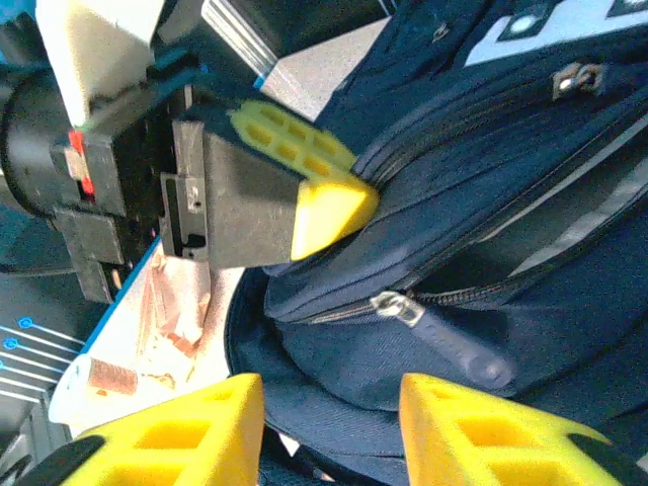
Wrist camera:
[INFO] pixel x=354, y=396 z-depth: 158 mm
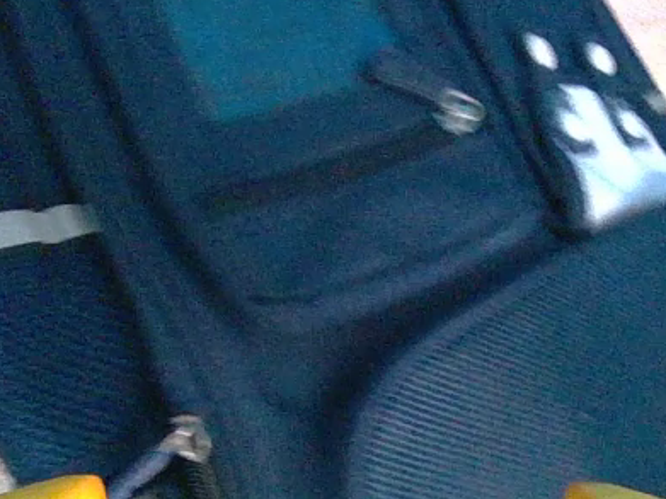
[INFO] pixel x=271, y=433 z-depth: 182 mm
